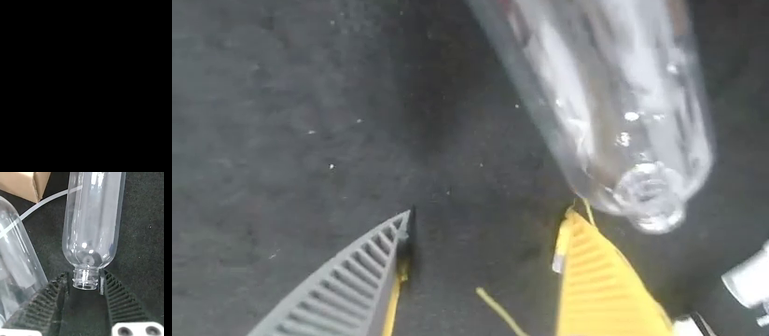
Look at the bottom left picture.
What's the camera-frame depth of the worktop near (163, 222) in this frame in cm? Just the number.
16
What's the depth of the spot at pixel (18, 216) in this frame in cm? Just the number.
15
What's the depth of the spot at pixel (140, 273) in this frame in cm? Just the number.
16
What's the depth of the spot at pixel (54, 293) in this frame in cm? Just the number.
11
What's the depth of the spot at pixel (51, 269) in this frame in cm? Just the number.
15
